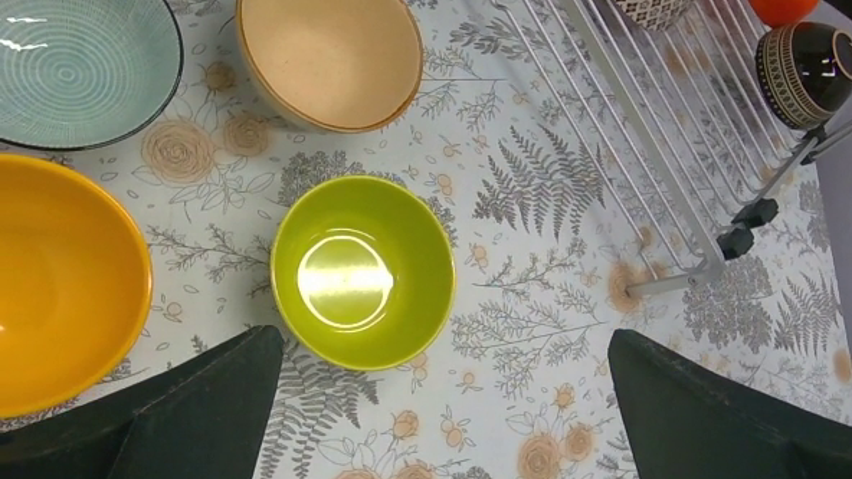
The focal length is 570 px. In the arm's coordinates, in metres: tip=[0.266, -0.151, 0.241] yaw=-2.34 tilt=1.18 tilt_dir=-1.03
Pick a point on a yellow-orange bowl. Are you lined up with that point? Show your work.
Yellow-orange bowl: pixel (75, 261)
Going straight down, the gripper lands at: (251, 374)
Offset right in the image ≈ -0.094 m
Offset up in the image ≈ 0.050 m
Image right, in the arm's axes = (cos(yaw), sin(yaw)) = (cos(-2.34), sin(-2.34)) = (-0.696, -0.718)
Image up, in the arm's axes = (-sin(yaw), cos(yaw)) = (0.718, -0.696)
Move = offset right × image right + offset up × image up = -0.094 × (-0.696, -0.718) + 0.050 × (0.718, -0.696) = (0.101, 0.033) m
New position = tip + move = (0.266, -0.151) + (0.101, 0.033) = (0.367, -0.118) m
Distance to move = √(0.101² + 0.033²) = 0.106 m
Lined up (within 0.02 m)? 0.106 ≥ 0.02, so no
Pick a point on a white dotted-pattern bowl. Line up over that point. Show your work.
White dotted-pattern bowl: pixel (91, 43)
Going straight down, the gripper lands at: (251, 374)
Offset right in the image ≈ -0.103 m
Offset up in the image ≈ 0.171 m
Image right, in the arm's axes = (cos(yaw), sin(yaw)) = (cos(-2.34), sin(-2.34)) = (-0.696, -0.718)
Image up, in the arm's axes = (-sin(yaw), cos(yaw)) = (0.718, -0.696)
Move = offset right × image right + offset up × image up = -0.103 × (-0.696, -0.718) + 0.171 × (0.718, -0.696) = (0.194, -0.045) m
New position = tip + move = (0.266, -0.151) + (0.194, -0.045) = (0.460, -0.196) m
Distance to move = √(0.194² + (-0.045)²) = 0.199 m
Lined up already (within 0.02 m)? 0.199 ≥ 0.02, so no
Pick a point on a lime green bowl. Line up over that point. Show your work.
Lime green bowl: pixel (363, 261)
Going straight down, the gripper lands at: (251, 374)
Offset right in the image ≈ 0.063 m
Offset up in the image ≈ 0.075 m
Image right, in the arm's axes = (cos(yaw), sin(yaw)) = (cos(-2.34), sin(-2.34)) = (-0.696, -0.718)
Image up, in the arm's axes = (-sin(yaw), cos(yaw)) = (0.718, -0.696)
Move = offset right × image right + offset up × image up = 0.063 × (-0.696, -0.718) + 0.075 × (0.718, -0.696) = (0.010, -0.097) m
New position = tip + move = (0.266, -0.151) + (0.010, -0.097) = (0.276, -0.248) m
Distance to move = √(0.010² + (-0.097)²) = 0.098 m
Lined up already (within 0.02 m)? 0.098 ≥ 0.02, so no
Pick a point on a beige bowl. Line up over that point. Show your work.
Beige bowl: pixel (331, 43)
Going straight down, the gripper lands at: (251, 374)
Offset right in the image ≈ 0.028 m
Offset up in the image ≈ 0.216 m
Image right, in the arm's axes = (cos(yaw), sin(yaw)) = (cos(-2.34), sin(-2.34)) = (-0.696, -0.718)
Image up, in the arm's axes = (-sin(yaw), cos(yaw)) = (0.718, -0.696)
Move = offset right × image right + offset up × image up = 0.028 × (-0.696, -0.718) + 0.216 × (0.718, -0.696) = (0.136, -0.170) m
New position = tip + move = (0.266, -0.151) + (0.136, -0.170) = (0.402, -0.321) m
Distance to move = √(0.136² + (-0.170)²) = 0.218 m
Lined up already (within 0.02 m)? 0.218 ≥ 0.02, so no
